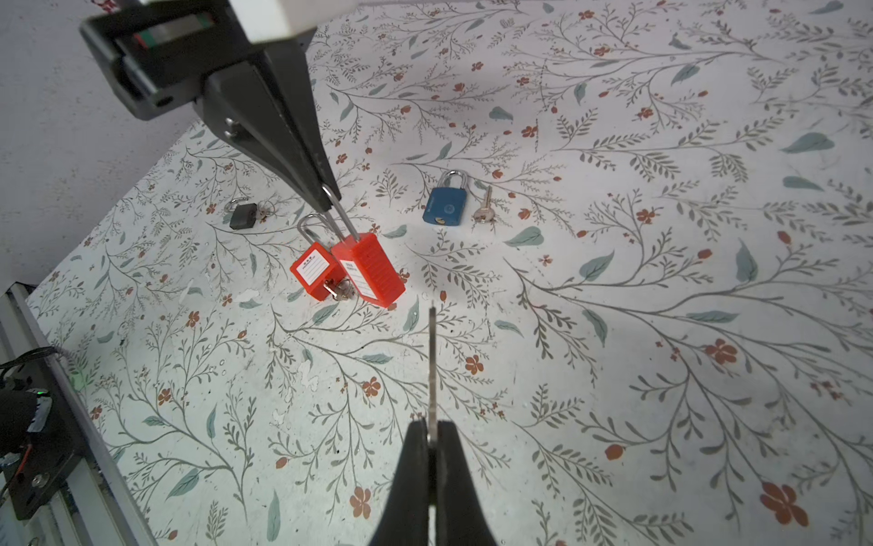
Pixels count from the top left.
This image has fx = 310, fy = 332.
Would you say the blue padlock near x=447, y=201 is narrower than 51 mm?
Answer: Yes.
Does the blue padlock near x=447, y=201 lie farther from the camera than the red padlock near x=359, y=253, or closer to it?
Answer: farther
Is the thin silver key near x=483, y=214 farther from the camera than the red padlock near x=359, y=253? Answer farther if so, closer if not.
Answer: farther
